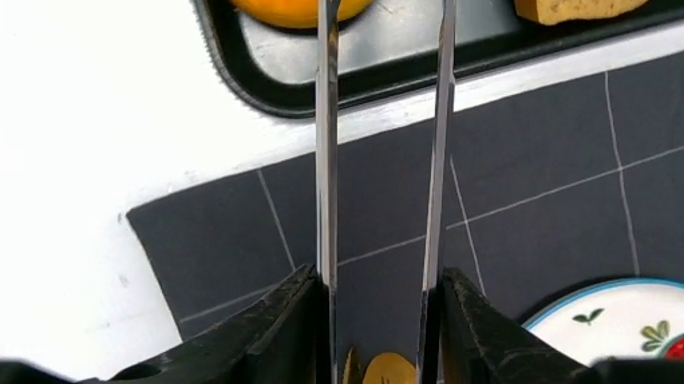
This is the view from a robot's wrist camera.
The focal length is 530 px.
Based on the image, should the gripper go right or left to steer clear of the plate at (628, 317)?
Left.
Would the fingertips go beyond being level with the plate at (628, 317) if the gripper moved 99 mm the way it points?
Yes.
